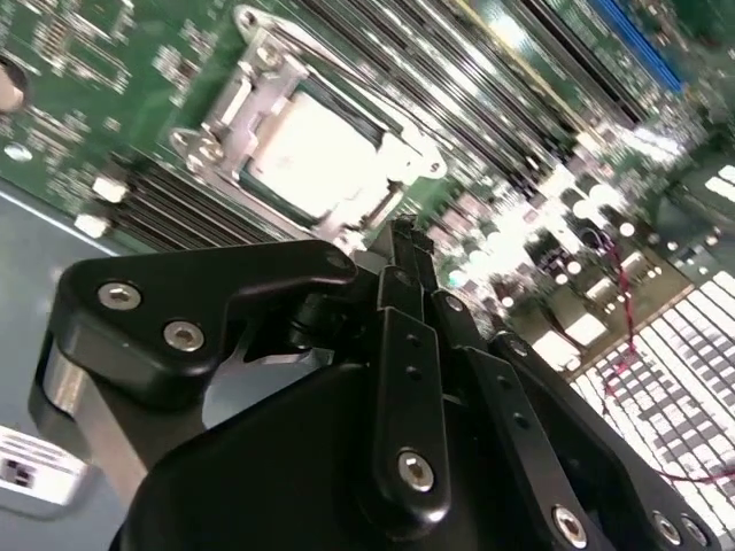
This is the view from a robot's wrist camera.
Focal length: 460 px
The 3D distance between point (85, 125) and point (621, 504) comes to 21.9 centimetres.
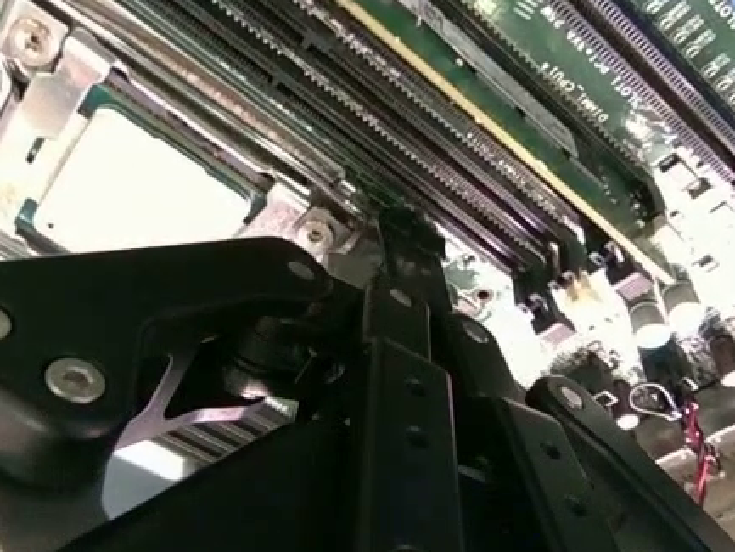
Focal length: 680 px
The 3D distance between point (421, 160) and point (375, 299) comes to 4.2 centimetres.
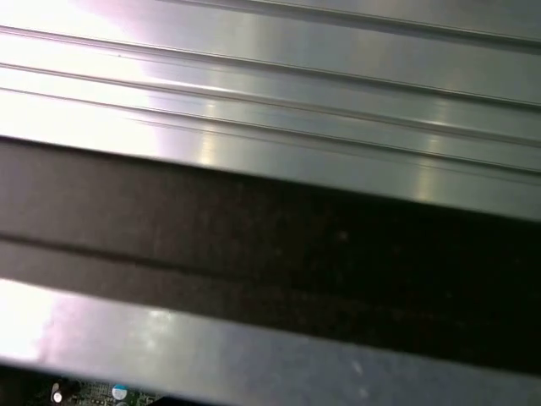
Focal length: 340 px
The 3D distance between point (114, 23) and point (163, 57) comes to 3.8 centimetres.
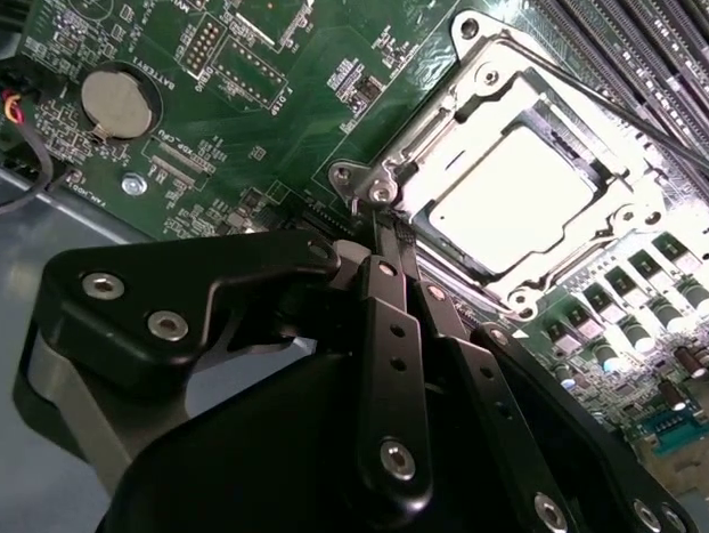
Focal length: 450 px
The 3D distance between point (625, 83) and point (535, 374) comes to 9.0 centimetres.
